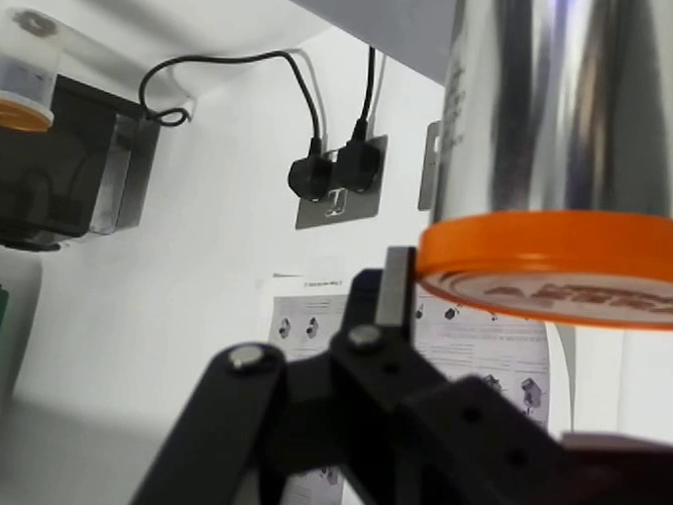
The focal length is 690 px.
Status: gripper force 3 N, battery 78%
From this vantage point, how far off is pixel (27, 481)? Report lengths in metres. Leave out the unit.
1.388
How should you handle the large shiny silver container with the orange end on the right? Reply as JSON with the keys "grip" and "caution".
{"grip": "hold it firmly around the silver body", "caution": "avoid pulling on the orange end, in case it comes off"}
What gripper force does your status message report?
3 N
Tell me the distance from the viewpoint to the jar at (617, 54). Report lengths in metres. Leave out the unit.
0.125
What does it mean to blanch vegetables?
Boil briefly, then cool in ice water
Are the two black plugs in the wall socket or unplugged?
Both black plugs are in the wall socket.
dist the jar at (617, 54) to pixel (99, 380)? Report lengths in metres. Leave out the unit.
1.205
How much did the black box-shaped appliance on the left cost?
I can't tell its price from the photo.
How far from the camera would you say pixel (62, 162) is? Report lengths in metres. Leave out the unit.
1.154
